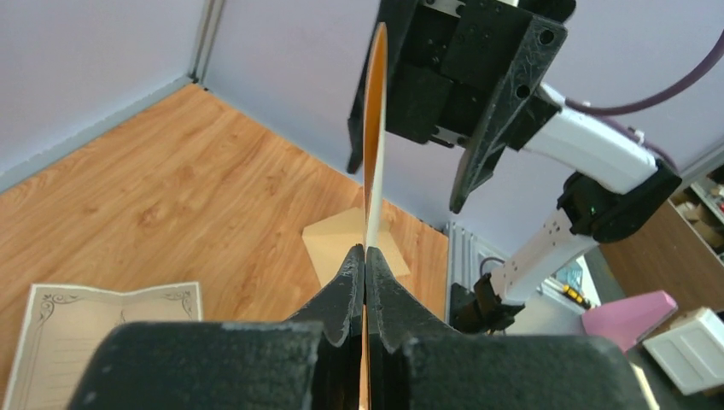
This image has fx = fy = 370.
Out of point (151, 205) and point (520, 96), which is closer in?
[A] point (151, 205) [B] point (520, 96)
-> [B]
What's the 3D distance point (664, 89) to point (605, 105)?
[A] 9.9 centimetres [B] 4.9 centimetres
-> [A]
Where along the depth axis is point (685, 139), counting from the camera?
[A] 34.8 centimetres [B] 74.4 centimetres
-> [B]
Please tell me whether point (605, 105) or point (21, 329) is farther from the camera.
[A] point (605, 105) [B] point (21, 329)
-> [A]
